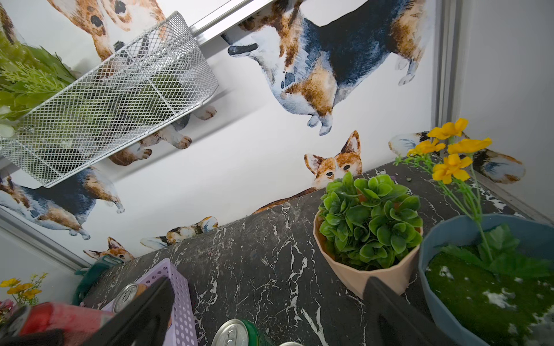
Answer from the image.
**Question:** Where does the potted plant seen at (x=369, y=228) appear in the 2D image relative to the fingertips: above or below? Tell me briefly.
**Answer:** In the 2D image, the potted plant seen at (x=369, y=228) is above the fingertips.

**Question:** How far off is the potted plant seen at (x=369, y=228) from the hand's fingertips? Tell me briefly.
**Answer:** Something like 18.6 cm.

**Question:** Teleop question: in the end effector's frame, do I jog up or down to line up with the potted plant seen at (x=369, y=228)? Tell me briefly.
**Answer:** You'd move down.

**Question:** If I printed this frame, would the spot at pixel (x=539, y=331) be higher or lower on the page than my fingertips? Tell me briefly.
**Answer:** The spot at pixel (x=539, y=331) is lower in the frame.

